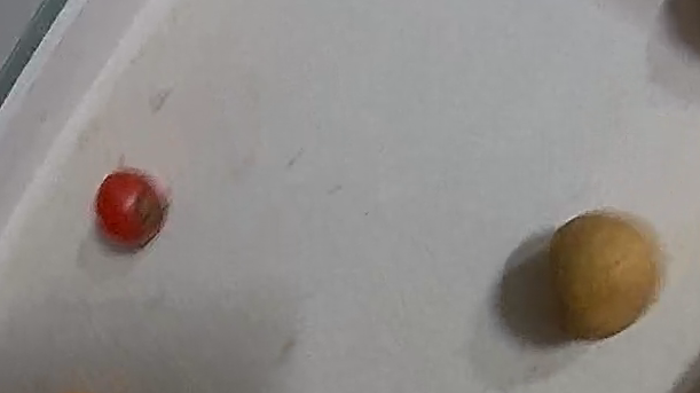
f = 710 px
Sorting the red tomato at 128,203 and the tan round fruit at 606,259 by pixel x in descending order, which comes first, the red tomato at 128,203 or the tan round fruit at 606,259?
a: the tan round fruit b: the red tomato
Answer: a
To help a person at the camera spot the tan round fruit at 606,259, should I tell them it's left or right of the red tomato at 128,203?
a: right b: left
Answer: a
